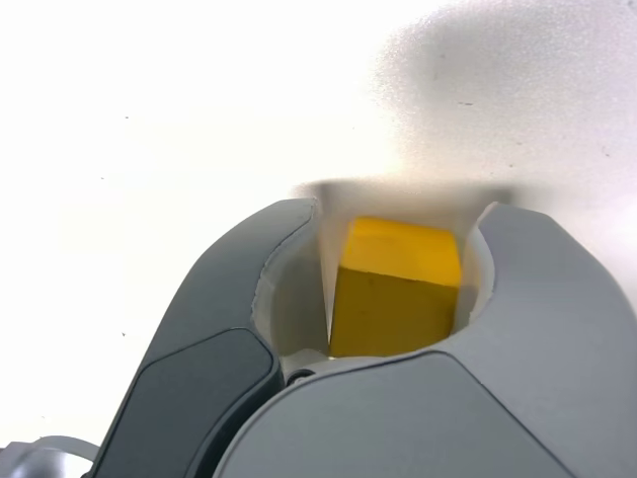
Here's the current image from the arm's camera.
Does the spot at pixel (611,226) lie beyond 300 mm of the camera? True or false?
false

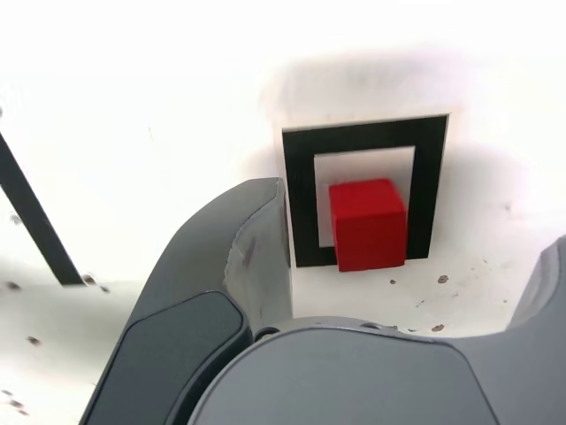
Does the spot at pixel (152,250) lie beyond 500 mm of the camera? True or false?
false

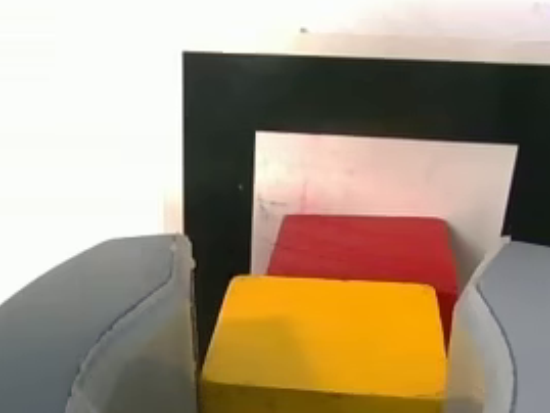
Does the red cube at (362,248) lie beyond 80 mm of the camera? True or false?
true

